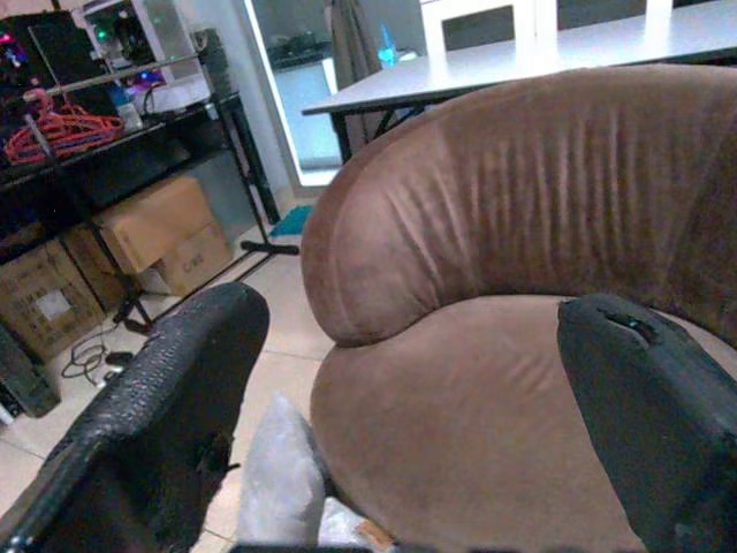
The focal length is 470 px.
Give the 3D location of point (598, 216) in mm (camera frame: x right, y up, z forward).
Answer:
(362, 97, 752)

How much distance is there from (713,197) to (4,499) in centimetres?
167.6

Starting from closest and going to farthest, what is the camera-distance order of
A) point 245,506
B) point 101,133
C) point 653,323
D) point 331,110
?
1. point 653,323
2. point 245,506
3. point 331,110
4. point 101,133

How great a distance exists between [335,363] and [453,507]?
1.136 feet

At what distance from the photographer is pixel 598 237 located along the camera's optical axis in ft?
2.497

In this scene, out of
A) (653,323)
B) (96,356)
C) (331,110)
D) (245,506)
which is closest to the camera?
(653,323)

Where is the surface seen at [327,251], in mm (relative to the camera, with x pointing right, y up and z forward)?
(-76, 40, 776)

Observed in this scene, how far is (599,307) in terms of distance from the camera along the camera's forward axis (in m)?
0.091

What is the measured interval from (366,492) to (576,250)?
50.8cm

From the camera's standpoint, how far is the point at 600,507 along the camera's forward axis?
1.594 ft

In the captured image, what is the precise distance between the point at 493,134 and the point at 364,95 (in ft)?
1.447

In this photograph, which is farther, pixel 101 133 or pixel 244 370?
pixel 101 133

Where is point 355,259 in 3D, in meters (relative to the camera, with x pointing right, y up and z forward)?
(-0.030, 0.027, 0.779)

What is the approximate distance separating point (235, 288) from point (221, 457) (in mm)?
34

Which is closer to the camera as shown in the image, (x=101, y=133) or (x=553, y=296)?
(x=553, y=296)

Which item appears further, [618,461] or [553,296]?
[553,296]

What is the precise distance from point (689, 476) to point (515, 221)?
0.786 m

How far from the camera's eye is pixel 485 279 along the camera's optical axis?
86.9 cm

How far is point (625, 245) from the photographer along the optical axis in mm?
743

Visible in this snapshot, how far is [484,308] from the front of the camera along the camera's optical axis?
2.781 feet

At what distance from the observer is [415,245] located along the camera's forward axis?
0.828 m

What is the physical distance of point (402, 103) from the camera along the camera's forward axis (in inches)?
40.34

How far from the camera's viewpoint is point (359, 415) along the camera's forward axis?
681 millimetres
